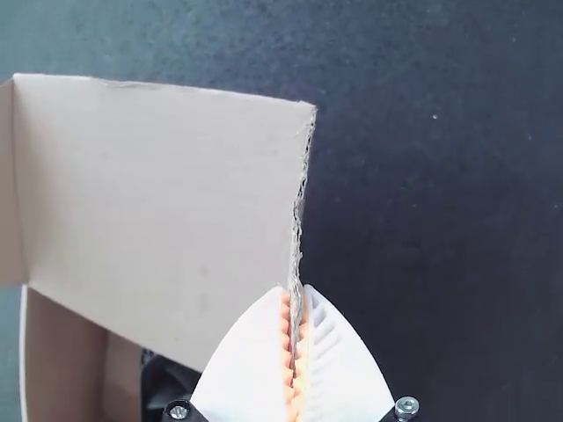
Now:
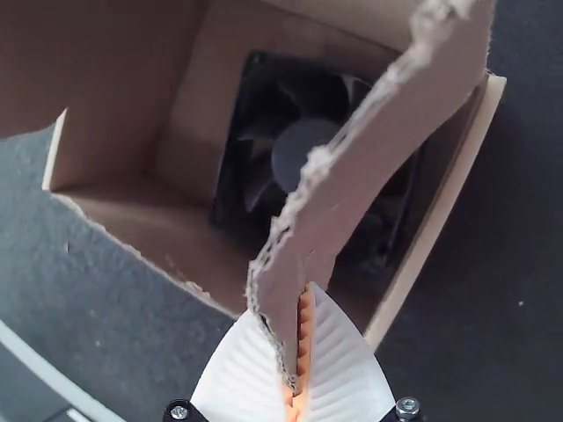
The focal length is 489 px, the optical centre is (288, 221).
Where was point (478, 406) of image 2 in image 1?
out of view
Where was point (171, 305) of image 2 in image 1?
out of view
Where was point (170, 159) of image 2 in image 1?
[109, 405]
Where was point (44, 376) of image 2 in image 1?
out of view
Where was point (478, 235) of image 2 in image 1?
out of view
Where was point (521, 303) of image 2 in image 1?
out of view
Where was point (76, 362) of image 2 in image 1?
out of view
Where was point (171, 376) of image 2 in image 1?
out of view
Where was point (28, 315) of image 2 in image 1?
out of view
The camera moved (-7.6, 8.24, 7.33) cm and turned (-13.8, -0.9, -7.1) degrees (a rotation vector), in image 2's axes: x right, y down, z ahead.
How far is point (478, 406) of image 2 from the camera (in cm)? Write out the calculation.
Match in image 1: out of view, so can't triangulate
Estimated depth ~ 24.7 cm
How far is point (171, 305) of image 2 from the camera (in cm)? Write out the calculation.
Match in image 1: out of view, so can't triangulate
Estimated depth ~ 30.5 cm
